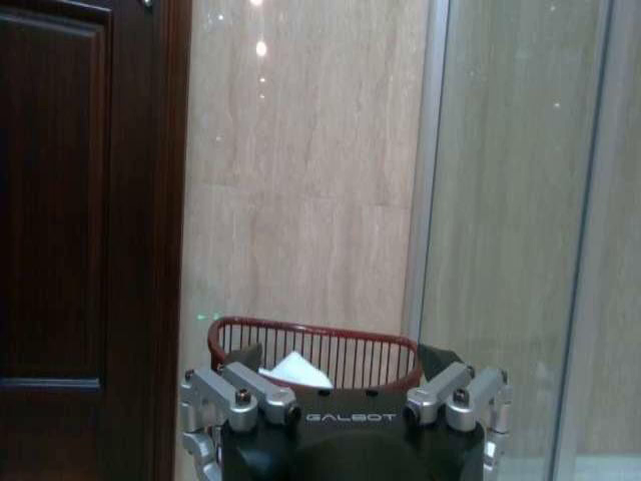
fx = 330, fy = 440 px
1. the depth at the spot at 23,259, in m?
Somewhere near 0.69 m.
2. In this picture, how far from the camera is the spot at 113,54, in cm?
Maybe 69 cm.
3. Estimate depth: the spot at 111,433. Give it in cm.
It's roughly 73 cm from the lens.
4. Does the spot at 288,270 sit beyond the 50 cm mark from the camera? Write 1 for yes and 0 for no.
1
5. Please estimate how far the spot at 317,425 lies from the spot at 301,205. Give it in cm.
I'd say 56 cm.
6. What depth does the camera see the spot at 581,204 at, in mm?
It's about 364 mm away.
